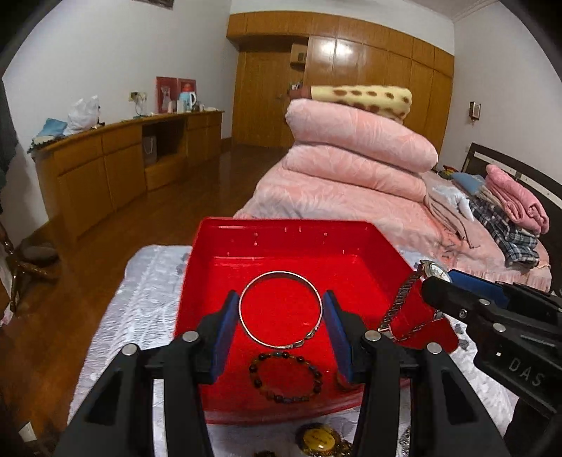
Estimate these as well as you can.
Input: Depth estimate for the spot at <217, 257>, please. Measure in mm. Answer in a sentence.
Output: The distance from the camera to the spot at <217, 257> is 299 millimetres.
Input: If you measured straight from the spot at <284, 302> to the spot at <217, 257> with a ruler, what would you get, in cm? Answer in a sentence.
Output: The distance of the spot at <284, 302> from the spot at <217, 257> is about 11.6 centimetres.
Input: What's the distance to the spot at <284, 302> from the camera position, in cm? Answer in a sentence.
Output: The range from the camera to the spot at <284, 302> is 25.6 centimetres.
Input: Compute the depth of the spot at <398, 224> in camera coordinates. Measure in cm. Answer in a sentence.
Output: Relative to the camera, the spot at <398, 224> sits at a depth of 64.5 centimetres.
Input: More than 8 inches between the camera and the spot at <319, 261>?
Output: Yes.
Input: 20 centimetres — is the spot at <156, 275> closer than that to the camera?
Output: No.
